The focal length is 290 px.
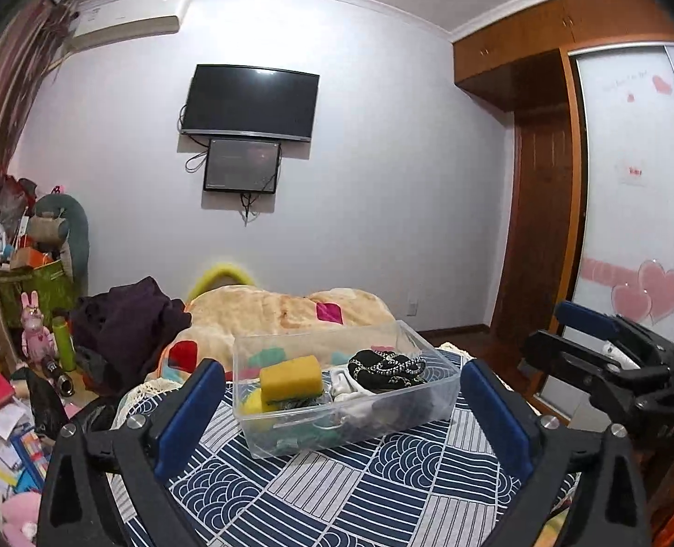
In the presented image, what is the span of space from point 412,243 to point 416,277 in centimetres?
25.3

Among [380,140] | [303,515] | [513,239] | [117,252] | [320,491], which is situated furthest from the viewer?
[513,239]

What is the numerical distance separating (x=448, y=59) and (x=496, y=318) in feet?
7.475

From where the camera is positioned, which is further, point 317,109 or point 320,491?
point 317,109

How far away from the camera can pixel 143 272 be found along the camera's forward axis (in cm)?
138.2

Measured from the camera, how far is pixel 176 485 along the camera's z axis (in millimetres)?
195

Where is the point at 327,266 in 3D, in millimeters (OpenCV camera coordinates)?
(-59, -43, 1761)

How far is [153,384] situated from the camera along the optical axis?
1.186ft

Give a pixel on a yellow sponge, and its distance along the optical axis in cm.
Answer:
(291, 378), 26.6 cm

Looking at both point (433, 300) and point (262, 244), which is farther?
point (433, 300)

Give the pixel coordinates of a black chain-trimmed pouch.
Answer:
(385,369)

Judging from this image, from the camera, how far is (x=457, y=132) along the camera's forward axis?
6.104 ft

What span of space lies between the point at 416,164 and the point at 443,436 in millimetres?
1835

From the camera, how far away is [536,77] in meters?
1.237

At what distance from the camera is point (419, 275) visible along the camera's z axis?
6.602ft

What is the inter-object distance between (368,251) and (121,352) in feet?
5.019

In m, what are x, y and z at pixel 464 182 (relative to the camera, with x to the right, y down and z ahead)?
(0.983, -0.710, 1.973)

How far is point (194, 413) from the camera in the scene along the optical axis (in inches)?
3.20

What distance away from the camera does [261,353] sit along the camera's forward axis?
386mm
